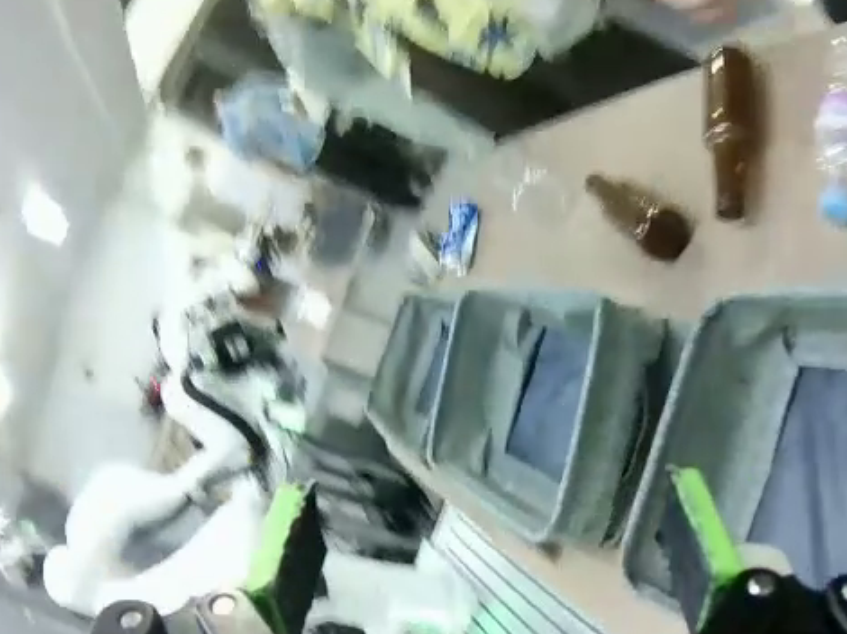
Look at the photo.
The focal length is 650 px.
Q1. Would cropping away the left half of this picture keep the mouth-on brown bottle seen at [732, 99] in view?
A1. yes

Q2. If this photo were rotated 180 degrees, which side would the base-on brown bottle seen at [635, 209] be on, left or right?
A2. left

